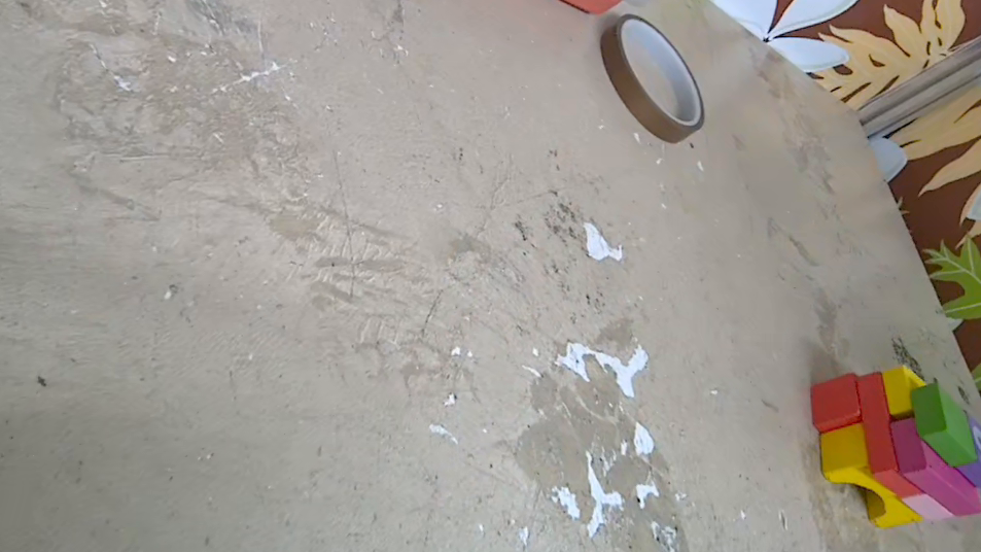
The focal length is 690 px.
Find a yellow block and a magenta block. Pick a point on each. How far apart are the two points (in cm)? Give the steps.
Yellow block: pixel (842, 447), depth ≈ 42.2 cm
Magenta block: pixel (924, 469), depth ≈ 37.8 cm
Offset across the image ≈ 2.1 cm
Depth offset = 42.2 − 37.8 = 4.4 cm
Distance = √(offset across the image² + depth offset²) = √(2.1² + 4.4²) = 4.9 cm
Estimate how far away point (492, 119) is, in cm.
36.6
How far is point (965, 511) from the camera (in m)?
0.40
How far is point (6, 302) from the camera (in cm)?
18.9
